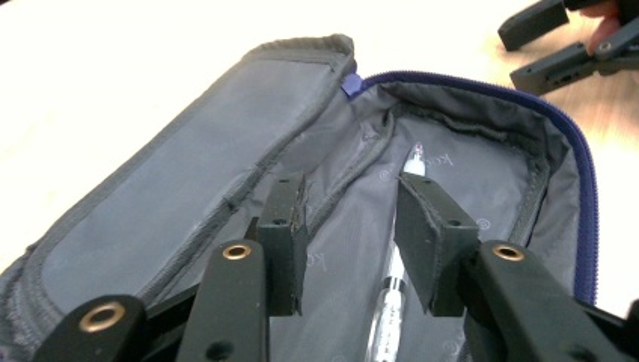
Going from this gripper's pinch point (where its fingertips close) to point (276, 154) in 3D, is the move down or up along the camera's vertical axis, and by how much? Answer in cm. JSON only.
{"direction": "up", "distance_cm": 2.0}

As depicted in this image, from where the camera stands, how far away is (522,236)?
5.95 inches

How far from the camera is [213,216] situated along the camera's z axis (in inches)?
5.55

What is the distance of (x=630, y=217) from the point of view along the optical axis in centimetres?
17.4

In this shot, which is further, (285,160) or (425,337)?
(285,160)

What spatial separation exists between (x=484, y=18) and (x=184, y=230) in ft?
0.945

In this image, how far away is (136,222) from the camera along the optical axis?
6.48 inches

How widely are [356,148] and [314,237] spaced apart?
0.197 ft

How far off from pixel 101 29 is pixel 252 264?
1.077 ft

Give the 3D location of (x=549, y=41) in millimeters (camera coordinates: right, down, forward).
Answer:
(182, -111, 256)

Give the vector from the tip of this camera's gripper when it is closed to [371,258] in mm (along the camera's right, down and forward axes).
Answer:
(16, 30, 47)

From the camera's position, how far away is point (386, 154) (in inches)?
7.55

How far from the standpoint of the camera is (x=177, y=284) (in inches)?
5.30

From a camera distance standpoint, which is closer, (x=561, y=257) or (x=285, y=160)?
(x=561, y=257)

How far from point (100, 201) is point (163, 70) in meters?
0.126

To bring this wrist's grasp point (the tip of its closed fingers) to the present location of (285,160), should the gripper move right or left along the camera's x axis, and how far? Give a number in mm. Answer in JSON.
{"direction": "left", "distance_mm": 26}

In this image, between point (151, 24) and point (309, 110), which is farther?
point (151, 24)

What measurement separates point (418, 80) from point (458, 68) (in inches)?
3.39

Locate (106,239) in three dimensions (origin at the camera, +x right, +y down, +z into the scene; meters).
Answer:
(-0.107, 0.029, 0.163)

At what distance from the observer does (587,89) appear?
22.6 cm

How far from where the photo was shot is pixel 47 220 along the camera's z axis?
0.618 ft

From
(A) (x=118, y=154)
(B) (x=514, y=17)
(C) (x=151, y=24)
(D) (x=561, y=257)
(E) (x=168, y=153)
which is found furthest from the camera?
(C) (x=151, y=24)

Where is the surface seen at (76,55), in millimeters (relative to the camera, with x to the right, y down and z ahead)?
(-205, -107, 273)

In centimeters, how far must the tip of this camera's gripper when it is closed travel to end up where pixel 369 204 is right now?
6.4

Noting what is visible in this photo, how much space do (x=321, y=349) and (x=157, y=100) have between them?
8.02 inches

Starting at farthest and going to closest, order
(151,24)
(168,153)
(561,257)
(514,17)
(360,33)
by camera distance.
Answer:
(151,24)
(360,33)
(514,17)
(168,153)
(561,257)

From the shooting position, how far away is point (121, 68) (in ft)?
0.856
